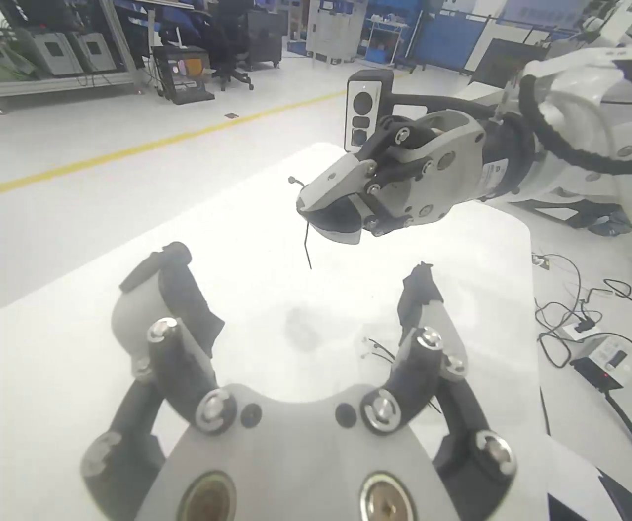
[request] i need the depth for point (565, 341)
Use a full sentence.
[reply] In this image, the depth of point (565, 341) is roughly 3.6 ft.
[request] Pick the nearer of point (457, 432) and point (231, 104). Use a full sentence.
[reply] Between point (457, 432) and point (231, 104), the one that comes first in depth is point (457, 432).
[request] Report the point-to-point distance between point (107, 205) and point (457, 432). Use a full sentence.
[reply] A string stretched from point (107, 205) to point (457, 432) would measure 5.7 ft.
[request] At what distance from the camera does point (92, 88) appear? Tell me briefly.
[reply] By my estimate, point (92, 88) is 7.5 ft from the camera.
[request] Is point (107, 205) nearer the camera than point (100, 141) is?
[reply] yes
[request] Depth to point (270, 23), please. Use a full sentence.
[reply] Seen from the camera, point (270, 23) lies at a depth of 10.8 ft.
